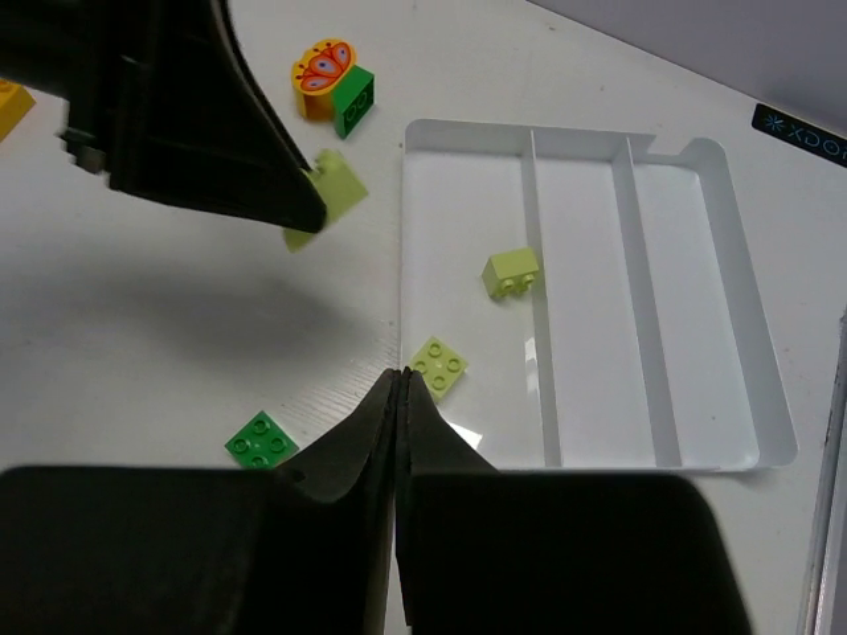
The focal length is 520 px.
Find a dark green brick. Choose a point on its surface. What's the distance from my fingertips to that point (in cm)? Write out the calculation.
Where the fingertips would meet: pixel (402, 383), depth: about 14.9 cm
Dark green brick: pixel (352, 99), depth: about 40.8 cm
Forward = object depth - fingertip depth = 40.8 - 14.9 = 25.9 cm
Right of the fingertips: about -5.0 cm
Down from the fingertips: about -19.5 cm
Distance = sqrt(forward^2 + right^2 + down^2) = sqrt(25.9^2 + (-5.0)^2 + (-19.5)^2) = 32.8 cm
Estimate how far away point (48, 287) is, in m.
0.365
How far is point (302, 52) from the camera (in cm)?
45.7
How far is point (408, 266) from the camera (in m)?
0.394
